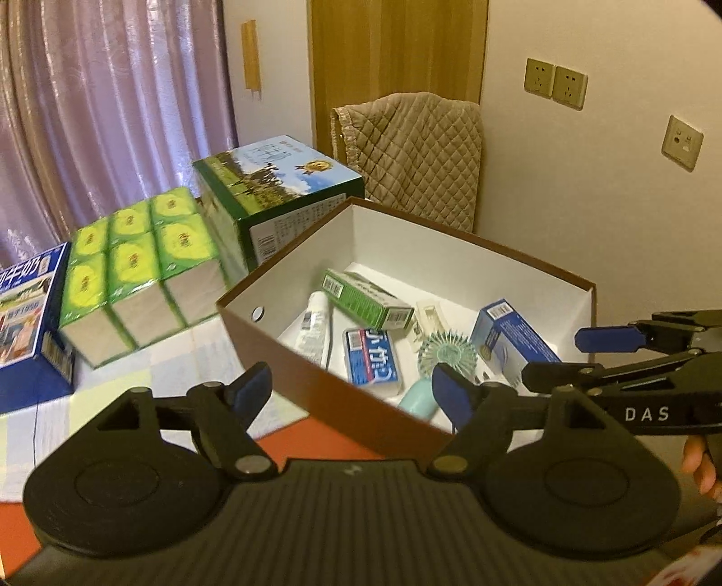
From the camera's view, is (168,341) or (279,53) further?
(279,53)

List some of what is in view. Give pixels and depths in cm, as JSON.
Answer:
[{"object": "quilted cover", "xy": [415, 153], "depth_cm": 71.0}, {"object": "table", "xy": [165, 369], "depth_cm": 37.3}, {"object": "curtain", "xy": [104, 112], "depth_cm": 86.9}]

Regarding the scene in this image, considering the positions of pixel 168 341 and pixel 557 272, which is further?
pixel 168 341

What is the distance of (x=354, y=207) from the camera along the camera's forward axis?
0.453m

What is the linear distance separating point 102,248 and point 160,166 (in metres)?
0.925

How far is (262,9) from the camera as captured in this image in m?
0.596

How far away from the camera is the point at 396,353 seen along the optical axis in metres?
0.400

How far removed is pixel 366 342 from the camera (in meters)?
0.374

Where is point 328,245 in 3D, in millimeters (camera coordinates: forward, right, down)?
(443, -34, -54)

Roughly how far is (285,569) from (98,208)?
1.502 m

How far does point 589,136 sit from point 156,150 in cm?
142.5

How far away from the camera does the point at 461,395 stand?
10.7cm

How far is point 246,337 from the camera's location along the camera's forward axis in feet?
0.983

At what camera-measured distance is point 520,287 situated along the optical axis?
0.380 metres

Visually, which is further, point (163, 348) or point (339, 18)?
point (339, 18)

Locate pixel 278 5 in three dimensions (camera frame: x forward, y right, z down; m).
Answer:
(0.531, -0.167, -0.621)

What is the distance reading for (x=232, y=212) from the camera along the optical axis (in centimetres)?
40.5

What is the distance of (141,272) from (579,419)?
17.59 inches
